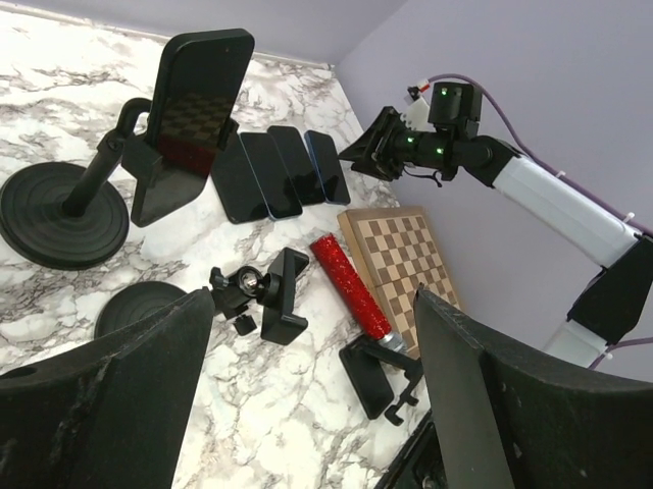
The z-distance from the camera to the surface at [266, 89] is 0.71m.
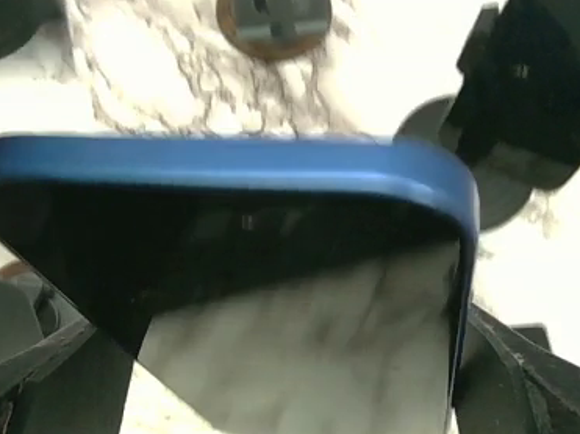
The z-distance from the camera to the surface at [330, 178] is 0.07m.
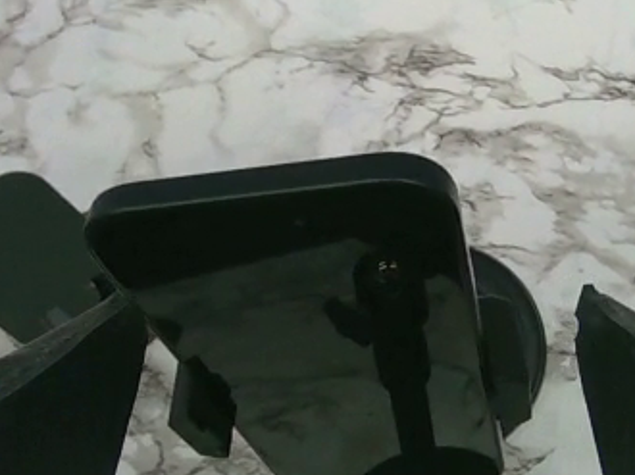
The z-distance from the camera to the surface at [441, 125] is 0.43m.
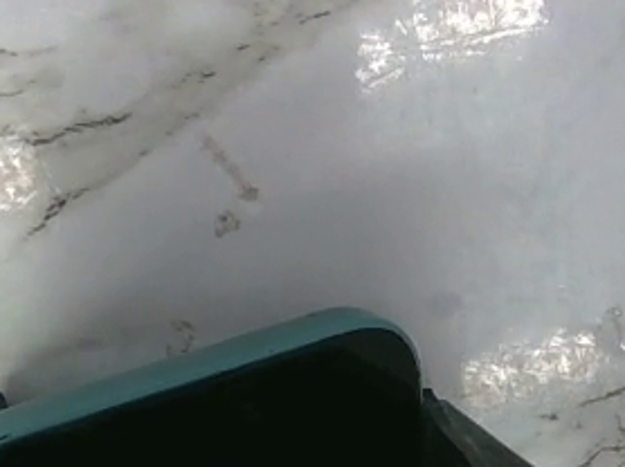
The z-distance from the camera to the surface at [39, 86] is 0.14m.
